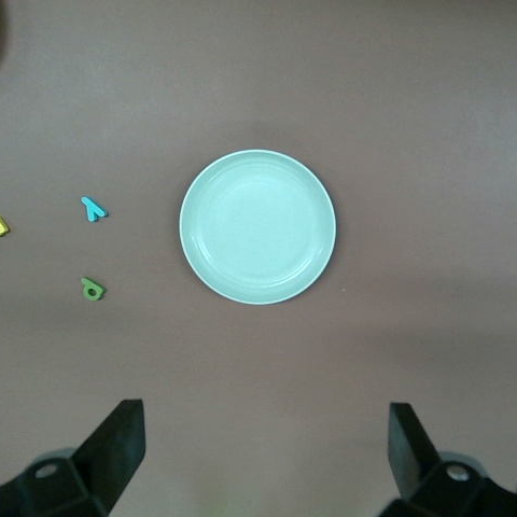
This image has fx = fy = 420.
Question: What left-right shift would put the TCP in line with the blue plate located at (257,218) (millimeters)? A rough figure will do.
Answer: left: 38 mm

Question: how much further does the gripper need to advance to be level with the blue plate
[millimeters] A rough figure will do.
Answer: about 395 mm

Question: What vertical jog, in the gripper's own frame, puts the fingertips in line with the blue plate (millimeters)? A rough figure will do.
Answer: up: 70 mm

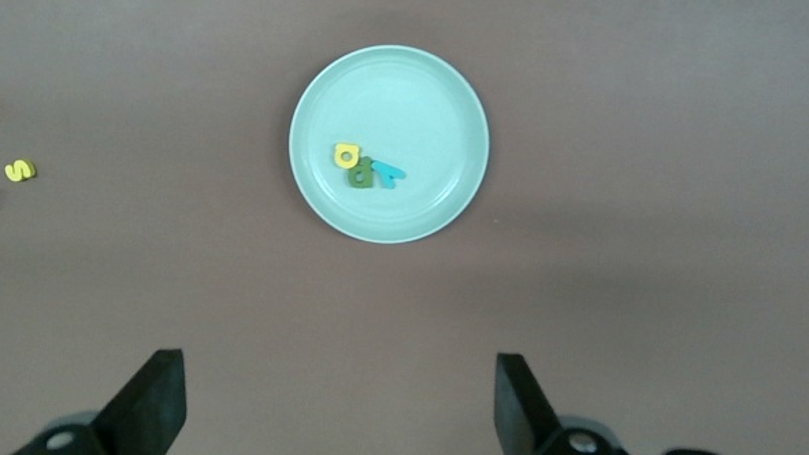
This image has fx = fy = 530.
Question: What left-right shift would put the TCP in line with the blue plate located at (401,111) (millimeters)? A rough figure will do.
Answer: right: 37 mm

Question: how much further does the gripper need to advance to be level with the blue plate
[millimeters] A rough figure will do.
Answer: about 388 mm

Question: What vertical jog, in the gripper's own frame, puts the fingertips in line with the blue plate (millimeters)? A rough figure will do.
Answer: up: 77 mm

